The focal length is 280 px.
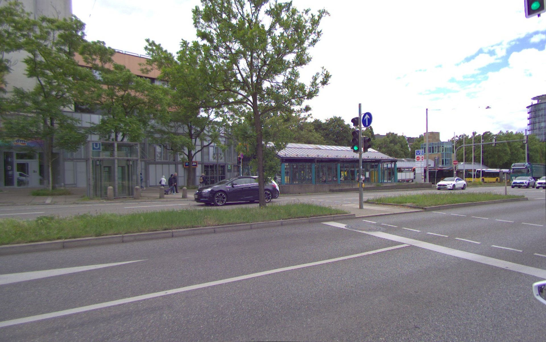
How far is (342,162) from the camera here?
2845 cm

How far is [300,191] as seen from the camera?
78.2 ft

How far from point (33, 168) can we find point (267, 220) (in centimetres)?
2948

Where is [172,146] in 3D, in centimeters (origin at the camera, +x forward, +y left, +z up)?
(3065, 1124, 275)

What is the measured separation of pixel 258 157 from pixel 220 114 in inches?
779

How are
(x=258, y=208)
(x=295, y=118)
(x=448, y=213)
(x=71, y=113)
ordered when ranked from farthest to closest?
(x=295, y=118)
(x=71, y=113)
(x=448, y=213)
(x=258, y=208)

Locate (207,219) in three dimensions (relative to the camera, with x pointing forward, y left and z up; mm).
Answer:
(7238, 1750, -1154)

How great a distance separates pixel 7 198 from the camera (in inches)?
629

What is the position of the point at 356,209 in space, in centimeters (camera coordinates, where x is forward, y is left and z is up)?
(1084, -316, -134)

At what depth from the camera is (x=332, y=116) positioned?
7196 centimetres

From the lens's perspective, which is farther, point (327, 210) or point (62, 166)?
point (62, 166)

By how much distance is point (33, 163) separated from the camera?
87.1ft

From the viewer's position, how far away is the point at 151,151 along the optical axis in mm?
32791

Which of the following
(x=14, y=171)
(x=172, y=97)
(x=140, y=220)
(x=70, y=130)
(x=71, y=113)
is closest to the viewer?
(x=140, y=220)

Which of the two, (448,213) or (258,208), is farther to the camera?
(448,213)

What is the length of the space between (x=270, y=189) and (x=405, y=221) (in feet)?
27.1

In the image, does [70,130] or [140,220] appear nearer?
[140,220]

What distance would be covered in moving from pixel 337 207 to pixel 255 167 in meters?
4.11

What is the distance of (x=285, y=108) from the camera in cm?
1015

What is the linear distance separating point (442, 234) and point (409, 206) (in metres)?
5.28

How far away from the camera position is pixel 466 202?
43.7 feet

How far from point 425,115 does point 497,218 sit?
119 ft

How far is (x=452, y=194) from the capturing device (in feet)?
47.8
